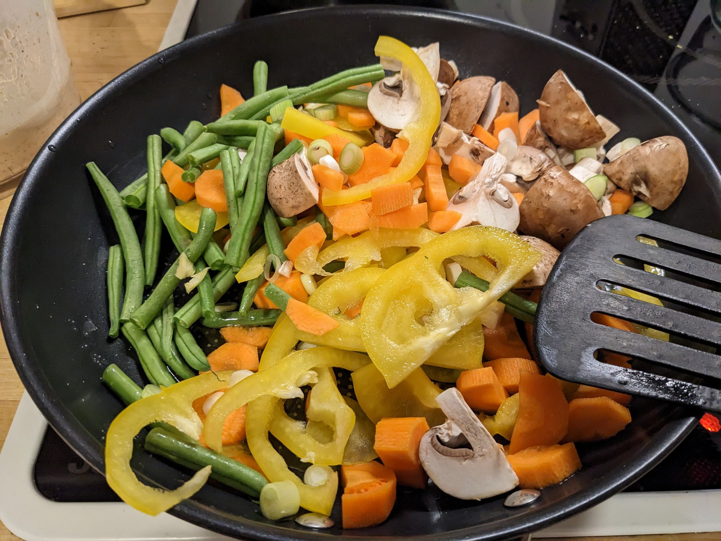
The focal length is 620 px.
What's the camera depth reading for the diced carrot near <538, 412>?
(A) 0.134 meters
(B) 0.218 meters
(B) 0.218 meters
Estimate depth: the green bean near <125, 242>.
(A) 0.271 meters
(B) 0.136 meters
(A) 0.271 meters
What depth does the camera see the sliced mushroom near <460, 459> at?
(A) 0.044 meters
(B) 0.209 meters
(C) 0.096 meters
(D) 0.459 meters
(B) 0.209 meters
